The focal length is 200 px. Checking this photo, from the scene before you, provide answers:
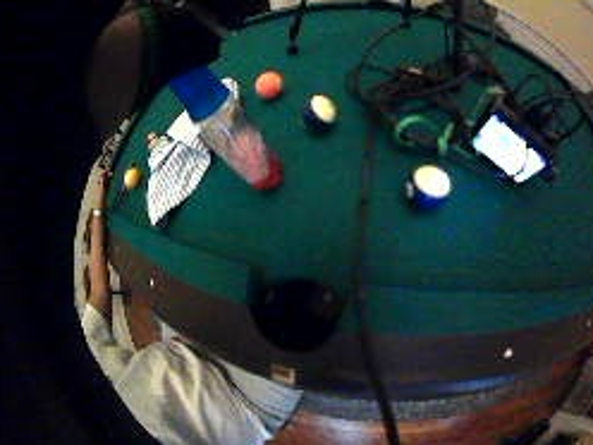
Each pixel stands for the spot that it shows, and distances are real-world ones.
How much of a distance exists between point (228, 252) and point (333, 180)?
196mm

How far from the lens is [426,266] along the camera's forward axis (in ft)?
0.698

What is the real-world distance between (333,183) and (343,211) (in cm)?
4.6

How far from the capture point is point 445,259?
205 millimetres

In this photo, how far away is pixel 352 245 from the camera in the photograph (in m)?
0.244

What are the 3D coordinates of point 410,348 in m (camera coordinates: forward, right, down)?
(0.188, 0.131, 0.167)

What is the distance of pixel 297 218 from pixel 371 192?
0.365 feet

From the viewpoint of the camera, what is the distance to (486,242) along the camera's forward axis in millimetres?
185

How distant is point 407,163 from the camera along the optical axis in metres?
0.250

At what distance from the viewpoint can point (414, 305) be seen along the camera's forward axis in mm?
192

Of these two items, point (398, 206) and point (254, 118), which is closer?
point (398, 206)

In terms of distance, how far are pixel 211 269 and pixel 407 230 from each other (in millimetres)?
281

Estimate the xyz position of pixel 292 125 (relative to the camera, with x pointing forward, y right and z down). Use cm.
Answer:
(32.6, -1.4, -17.2)

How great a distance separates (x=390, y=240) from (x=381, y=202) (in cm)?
5.5

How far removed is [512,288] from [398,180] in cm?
25.7

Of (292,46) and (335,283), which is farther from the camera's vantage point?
(292,46)

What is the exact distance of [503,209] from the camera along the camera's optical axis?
181 mm

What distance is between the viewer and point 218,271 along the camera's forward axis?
26.6 centimetres

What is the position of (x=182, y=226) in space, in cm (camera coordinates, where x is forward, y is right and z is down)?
(35.6, -22.9, 1.0)

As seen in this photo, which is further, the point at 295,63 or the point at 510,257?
the point at 295,63

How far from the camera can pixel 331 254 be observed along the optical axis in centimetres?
25.2
